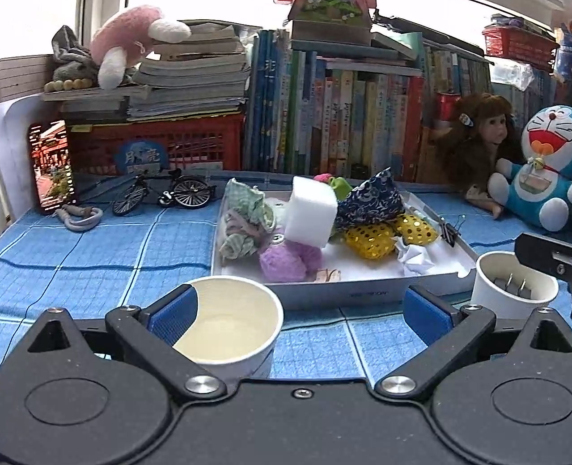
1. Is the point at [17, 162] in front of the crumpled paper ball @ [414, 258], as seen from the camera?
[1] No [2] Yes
1
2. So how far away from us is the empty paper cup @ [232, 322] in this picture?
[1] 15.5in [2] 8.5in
2
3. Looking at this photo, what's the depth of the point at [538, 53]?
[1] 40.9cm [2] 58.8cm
2
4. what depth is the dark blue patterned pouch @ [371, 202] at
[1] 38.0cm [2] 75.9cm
1
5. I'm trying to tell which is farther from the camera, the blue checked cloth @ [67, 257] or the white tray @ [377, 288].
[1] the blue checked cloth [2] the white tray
1
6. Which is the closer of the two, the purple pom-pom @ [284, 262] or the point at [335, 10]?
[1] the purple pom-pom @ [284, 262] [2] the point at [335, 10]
1
